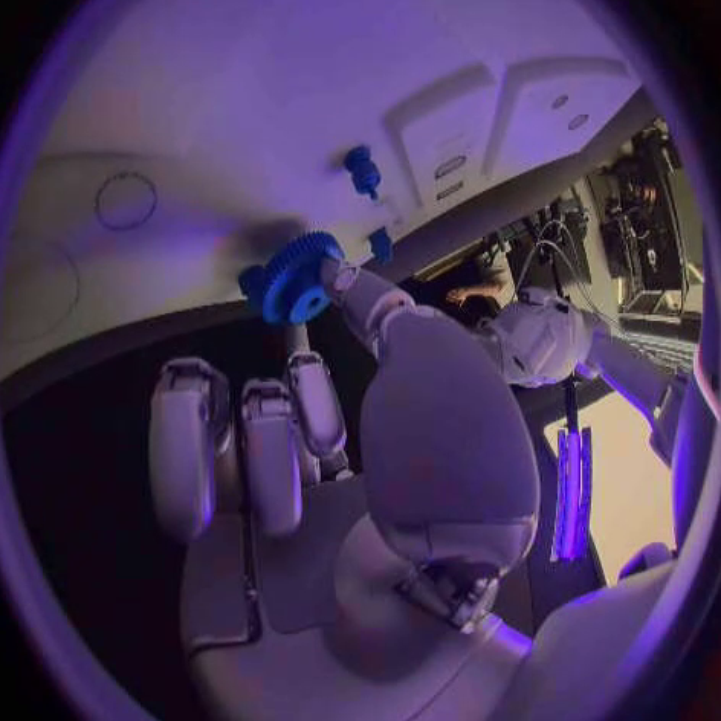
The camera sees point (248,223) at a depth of 9.3 cm.
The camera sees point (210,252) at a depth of 9.1 cm.
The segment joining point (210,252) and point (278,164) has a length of 5.7 cm.
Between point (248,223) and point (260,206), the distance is 1.2 cm.
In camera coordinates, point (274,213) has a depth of 9.8 cm.
